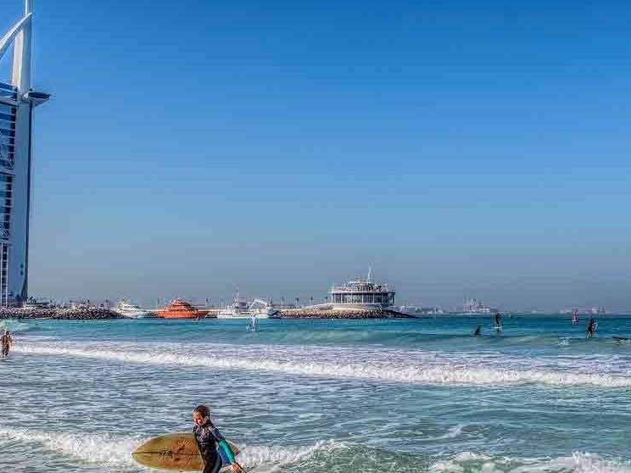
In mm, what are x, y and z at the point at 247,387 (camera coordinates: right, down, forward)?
(-2476, 5485, 25898)

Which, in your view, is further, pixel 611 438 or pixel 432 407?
pixel 432 407

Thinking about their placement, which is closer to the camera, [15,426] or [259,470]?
[259,470]

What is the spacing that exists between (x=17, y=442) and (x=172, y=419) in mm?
4125

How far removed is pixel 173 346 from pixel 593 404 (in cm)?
3692

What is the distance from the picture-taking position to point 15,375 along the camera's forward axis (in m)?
30.6

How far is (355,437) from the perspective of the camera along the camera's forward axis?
634 inches

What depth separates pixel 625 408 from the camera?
20.4 meters

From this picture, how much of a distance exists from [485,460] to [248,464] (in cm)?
447

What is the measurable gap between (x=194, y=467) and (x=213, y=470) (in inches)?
94.1

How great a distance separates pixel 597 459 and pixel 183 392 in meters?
14.8

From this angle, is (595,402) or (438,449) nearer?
(438,449)

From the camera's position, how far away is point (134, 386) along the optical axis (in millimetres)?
26488

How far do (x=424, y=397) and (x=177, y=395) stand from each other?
26.5 feet

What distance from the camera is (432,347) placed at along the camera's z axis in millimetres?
51578

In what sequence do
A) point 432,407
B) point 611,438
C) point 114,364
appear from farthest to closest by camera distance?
point 114,364 > point 432,407 > point 611,438

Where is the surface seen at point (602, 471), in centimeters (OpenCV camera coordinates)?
(496, 408, 1277)

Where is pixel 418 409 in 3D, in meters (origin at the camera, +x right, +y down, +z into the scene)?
(2.86, 4.84, 20.24)

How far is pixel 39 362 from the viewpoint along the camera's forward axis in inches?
1518

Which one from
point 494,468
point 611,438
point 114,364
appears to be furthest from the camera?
point 114,364

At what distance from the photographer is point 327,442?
15119 millimetres

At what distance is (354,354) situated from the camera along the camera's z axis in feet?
140

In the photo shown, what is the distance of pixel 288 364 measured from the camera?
35.4m
